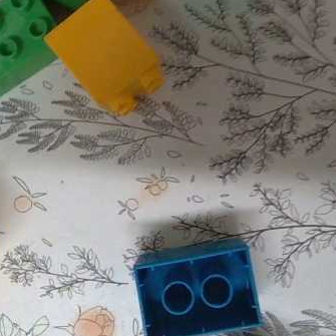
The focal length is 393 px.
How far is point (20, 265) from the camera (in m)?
0.183
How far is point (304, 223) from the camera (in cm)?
18.1
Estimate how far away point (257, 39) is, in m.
0.192
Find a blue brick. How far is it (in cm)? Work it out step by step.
Position in the image: (196, 292)
Opposite edges: (138, 300), (254, 280)
Span in the image = sqrt((254 - 138)^2 + (300 - 280)^2) = 118 px
Physical span: about 4.8 cm
Distance = focal length * physical span / span in the image = 393 * 4.8 / 118 = 16.0 cm
